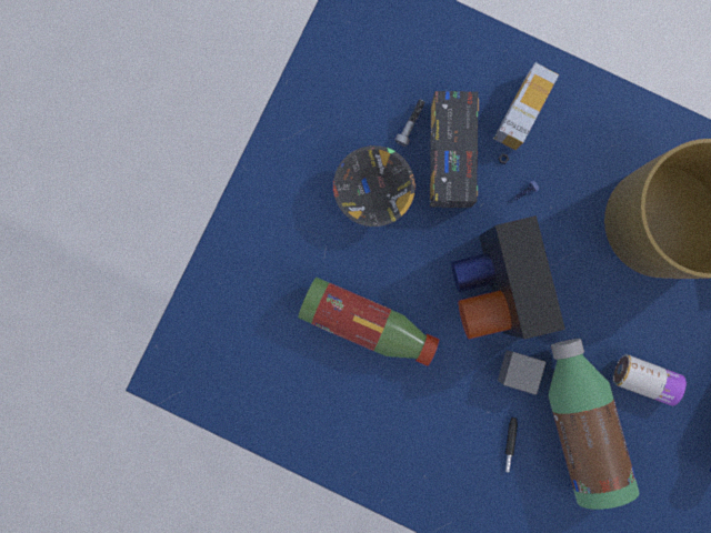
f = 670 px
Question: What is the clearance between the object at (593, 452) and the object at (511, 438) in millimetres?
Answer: 38 mm

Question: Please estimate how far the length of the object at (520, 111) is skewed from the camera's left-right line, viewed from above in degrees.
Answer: 62 degrees

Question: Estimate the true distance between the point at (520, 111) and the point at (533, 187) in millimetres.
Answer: 80 mm

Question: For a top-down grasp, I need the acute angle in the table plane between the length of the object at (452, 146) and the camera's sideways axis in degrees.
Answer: 89 degrees

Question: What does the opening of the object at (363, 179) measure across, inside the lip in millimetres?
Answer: 75 mm

